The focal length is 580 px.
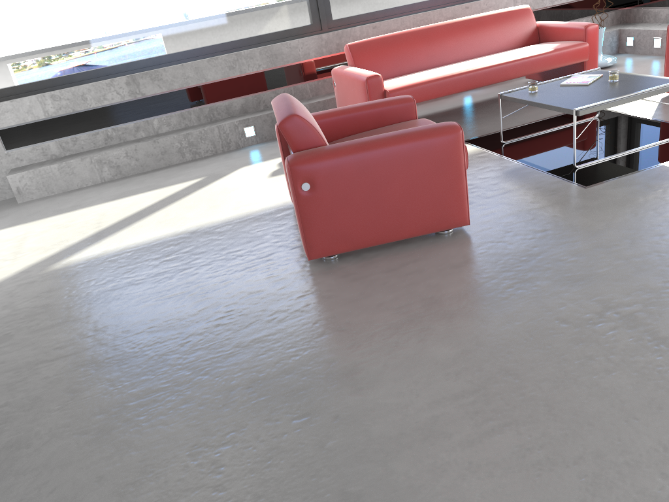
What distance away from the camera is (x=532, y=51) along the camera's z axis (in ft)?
19.2

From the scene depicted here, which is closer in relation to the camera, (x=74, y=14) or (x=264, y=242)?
(x=264, y=242)

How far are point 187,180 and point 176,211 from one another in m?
0.89

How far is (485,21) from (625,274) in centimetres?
442

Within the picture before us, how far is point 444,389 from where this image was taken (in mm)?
2311

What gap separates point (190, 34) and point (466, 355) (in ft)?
17.2

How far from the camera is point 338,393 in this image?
2397mm

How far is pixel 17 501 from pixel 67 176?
452 centimetres

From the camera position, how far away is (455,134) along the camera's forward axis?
330 cm

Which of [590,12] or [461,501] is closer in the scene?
[461,501]

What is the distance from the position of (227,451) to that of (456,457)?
856mm

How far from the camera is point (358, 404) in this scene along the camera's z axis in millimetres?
2316

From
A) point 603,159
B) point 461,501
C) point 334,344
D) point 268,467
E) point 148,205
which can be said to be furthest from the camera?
point 148,205

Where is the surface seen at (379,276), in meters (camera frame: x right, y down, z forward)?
(0.25, 0.14, 3.24)

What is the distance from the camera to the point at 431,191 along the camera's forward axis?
11.2ft

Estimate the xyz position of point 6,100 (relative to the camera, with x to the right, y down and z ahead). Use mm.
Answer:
(-3368, -1545, 5944)

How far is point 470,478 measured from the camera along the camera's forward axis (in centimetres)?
190

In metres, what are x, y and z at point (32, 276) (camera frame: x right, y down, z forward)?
(-2.14, 0.18, 4.11)

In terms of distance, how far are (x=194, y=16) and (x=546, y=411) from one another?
570 centimetres

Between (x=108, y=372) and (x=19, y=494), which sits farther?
(x=108, y=372)

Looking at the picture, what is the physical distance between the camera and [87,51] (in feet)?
20.0

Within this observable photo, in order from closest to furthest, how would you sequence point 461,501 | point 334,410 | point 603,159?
point 461,501
point 334,410
point 603,159

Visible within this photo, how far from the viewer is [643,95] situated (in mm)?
4134
